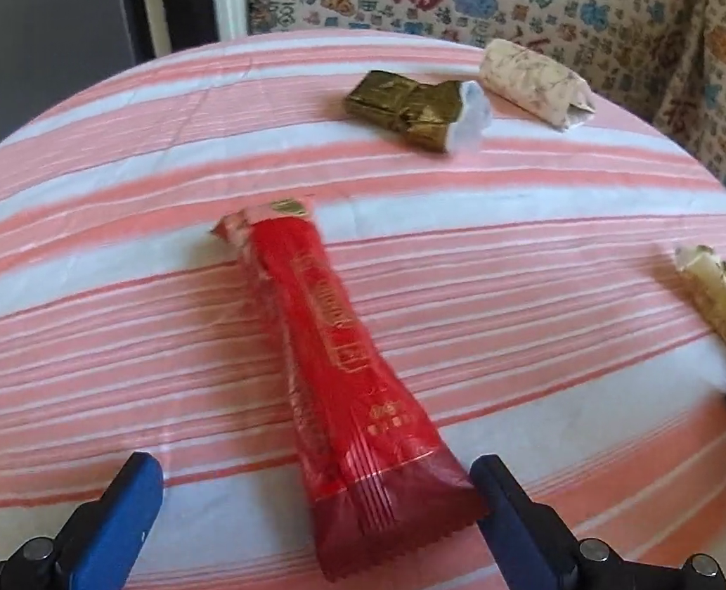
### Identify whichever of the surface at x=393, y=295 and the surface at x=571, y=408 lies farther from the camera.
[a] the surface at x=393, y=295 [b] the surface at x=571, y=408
a

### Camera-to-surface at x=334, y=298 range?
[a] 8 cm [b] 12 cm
b

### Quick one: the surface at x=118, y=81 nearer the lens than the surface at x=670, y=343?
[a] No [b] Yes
a

